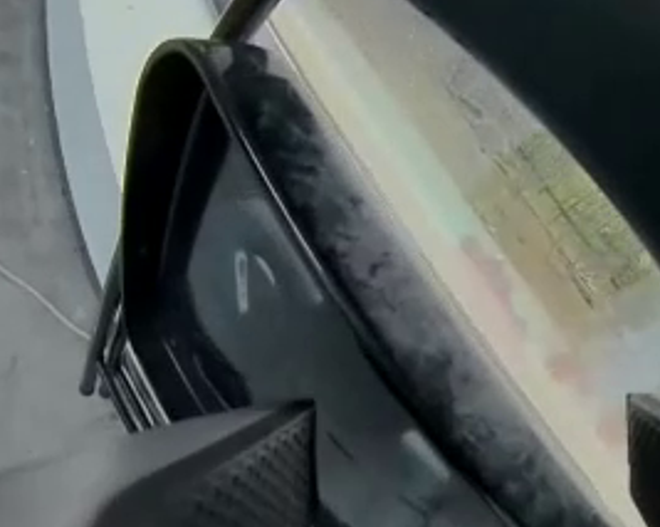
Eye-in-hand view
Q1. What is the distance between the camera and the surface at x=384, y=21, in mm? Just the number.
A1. 554

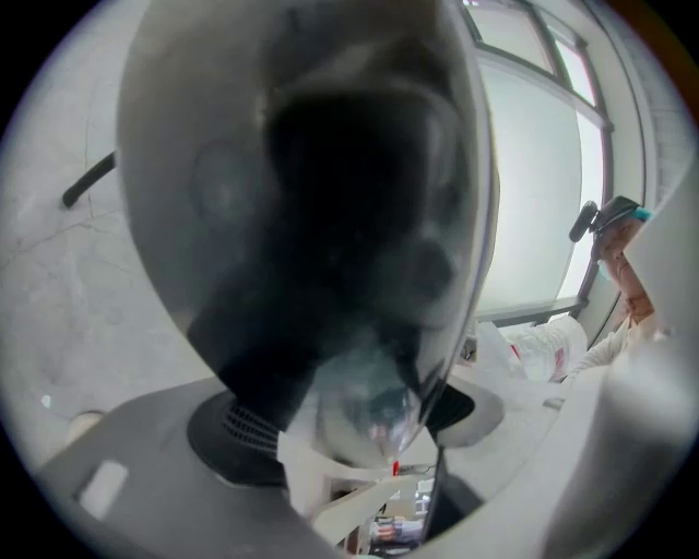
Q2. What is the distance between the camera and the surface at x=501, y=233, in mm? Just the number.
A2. 744

